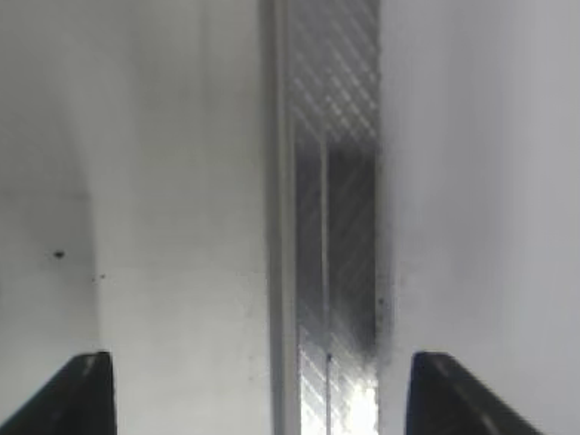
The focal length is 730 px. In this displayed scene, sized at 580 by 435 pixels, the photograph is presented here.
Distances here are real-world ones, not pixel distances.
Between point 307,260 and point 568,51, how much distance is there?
0.064m

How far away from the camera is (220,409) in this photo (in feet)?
0.494

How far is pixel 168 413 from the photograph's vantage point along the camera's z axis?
0.148m

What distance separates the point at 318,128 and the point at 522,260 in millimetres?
50

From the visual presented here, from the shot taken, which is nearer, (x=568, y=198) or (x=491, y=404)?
(x=491, y=404)

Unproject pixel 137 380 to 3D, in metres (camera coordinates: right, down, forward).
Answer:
(-0.031, 0.033, 0.146)

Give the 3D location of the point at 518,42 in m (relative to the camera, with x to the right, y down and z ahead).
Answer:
(0.043, -0.033, 0.143)

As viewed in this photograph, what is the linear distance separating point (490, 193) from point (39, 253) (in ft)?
0.291

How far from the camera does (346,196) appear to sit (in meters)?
0.142

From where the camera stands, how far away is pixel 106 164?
0.137 m

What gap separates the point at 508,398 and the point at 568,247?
0.034 meters

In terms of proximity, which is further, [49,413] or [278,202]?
[278,202]

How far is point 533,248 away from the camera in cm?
15.1

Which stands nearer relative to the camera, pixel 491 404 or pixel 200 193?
pixel 491 404

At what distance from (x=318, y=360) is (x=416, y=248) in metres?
0.030

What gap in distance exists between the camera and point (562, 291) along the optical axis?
15.4cm

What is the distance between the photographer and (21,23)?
12.9 centimetres

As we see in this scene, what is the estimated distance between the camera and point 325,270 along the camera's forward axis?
145mm

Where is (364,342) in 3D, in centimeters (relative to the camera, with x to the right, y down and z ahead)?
(1.5, 2.5, 14.8)

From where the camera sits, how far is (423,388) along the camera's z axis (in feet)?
0.352

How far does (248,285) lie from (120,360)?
0.097 feet
